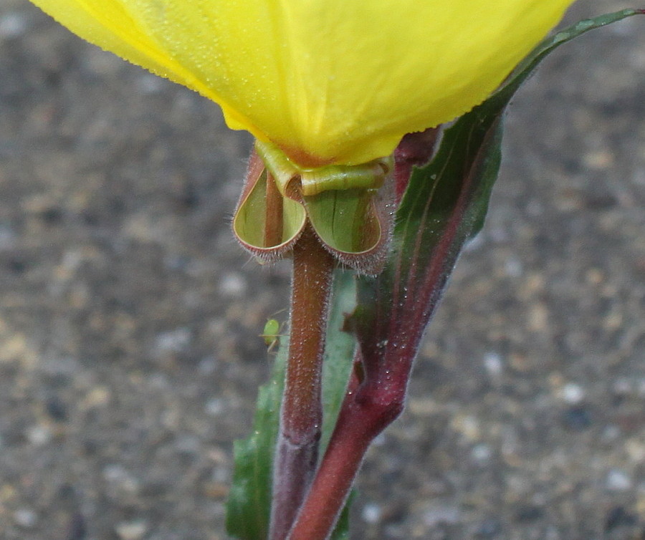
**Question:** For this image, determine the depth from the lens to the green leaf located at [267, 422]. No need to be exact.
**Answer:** 12 centimetres.

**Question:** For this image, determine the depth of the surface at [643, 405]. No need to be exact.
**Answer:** 17 centimetres.

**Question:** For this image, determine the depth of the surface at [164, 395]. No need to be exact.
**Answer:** 17 centimetres.

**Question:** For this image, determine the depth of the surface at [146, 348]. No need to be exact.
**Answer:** 18 centimetres.

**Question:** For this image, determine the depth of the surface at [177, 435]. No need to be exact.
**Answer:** 17 centimetres.

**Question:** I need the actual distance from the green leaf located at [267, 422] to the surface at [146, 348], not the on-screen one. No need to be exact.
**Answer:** 6 centimetres.

